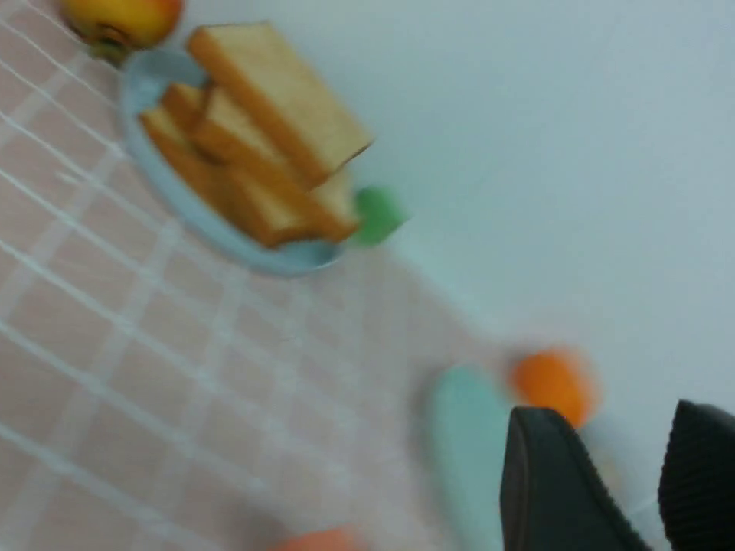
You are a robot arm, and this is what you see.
- closer to camera (the surface at (377,268) vs the surface at (405,412)): the surface at (405,412)
- closer to camera (the surface at (7,464) vs the surface at (258,503)): the surface at (7,464)
- closer to camera (the surface at (712,478) vs the surface at (318,71)): the surface at (712,478)
- the surface at (245,448) distance from viewpoint: 34 centimetres
- estimated 3D distance, the surface at (712,478) to the surface at (245,448): 27 centimetres
